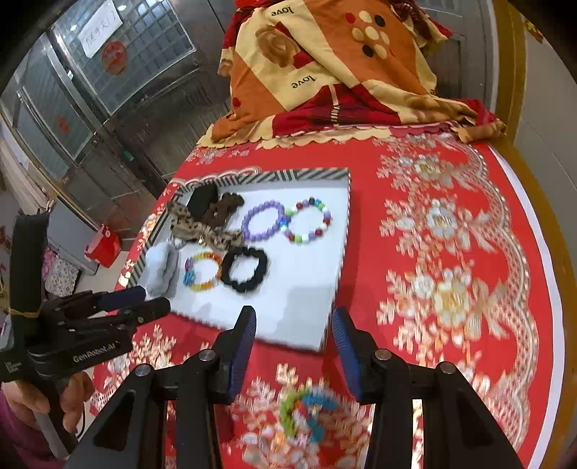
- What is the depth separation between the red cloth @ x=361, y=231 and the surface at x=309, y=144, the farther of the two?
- 5.0 in
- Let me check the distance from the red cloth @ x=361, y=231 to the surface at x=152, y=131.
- 41.9 in
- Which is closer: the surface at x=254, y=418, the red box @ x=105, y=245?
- the surface at x=254, y=418
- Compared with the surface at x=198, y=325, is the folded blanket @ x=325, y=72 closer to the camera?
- no
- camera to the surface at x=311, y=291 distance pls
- 9.5 in
